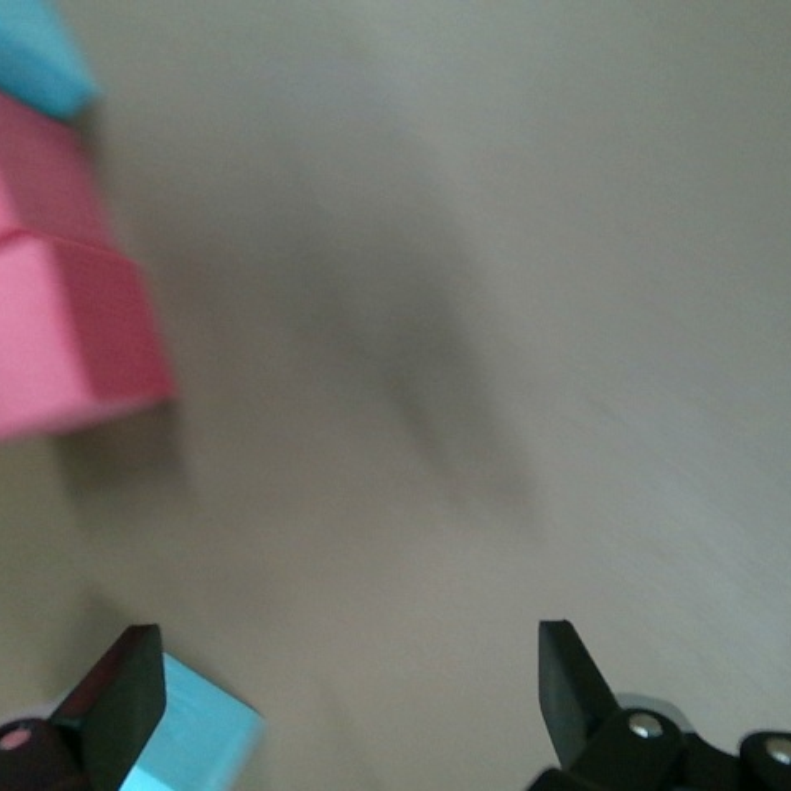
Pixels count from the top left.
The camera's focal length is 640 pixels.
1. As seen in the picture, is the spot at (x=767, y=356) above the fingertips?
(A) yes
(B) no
A
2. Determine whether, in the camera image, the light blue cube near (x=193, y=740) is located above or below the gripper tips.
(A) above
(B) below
B
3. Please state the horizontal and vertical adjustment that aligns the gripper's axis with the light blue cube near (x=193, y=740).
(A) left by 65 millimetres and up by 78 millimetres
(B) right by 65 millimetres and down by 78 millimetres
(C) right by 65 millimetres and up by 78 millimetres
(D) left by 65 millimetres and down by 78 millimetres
D
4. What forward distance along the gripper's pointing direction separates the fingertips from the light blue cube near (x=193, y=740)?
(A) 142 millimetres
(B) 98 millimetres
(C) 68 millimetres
C
